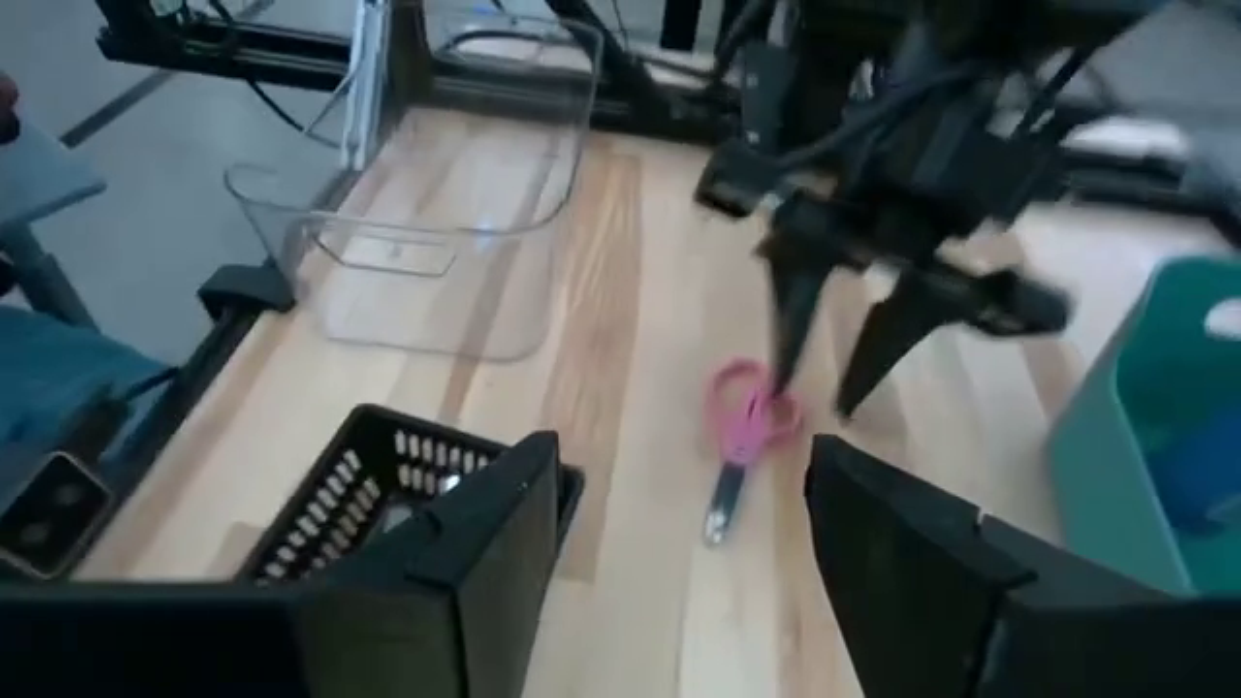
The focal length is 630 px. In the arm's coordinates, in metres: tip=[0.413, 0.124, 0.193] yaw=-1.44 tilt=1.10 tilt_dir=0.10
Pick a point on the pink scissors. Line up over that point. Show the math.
Pink scissors: pixel (743, 431)
Going straight down, the gripper lands: below the picture
Offset right in the picture ≈ 0.073 m
Offset up in the picture ≈ 0.151 m
Picture right, in the arm's axes = (cos(yaw), sin(yaw)) = (cos(-1.44), sin(-1.44)) = (0.130, -0.991)
Picture up, in the arm's axes = (-sin(yaw), cos(yaw)) = (0.991, 0.130)
Move = offset right × picture right + offset up × picture up = 0.073 × (0.130, -0.991) + 0.151 × (0.991, 0.130) = (0.159, -0.053) m
Target = tip + move = (0.413, 0.124) + (0.159, -0.053) = (0.572, 0.071) m
Length of the move = √(0.159² + (-0.053)²) = 0.168 m
Lined up already (within 0.02 m)? 0.168 ≥ 0.02, so no
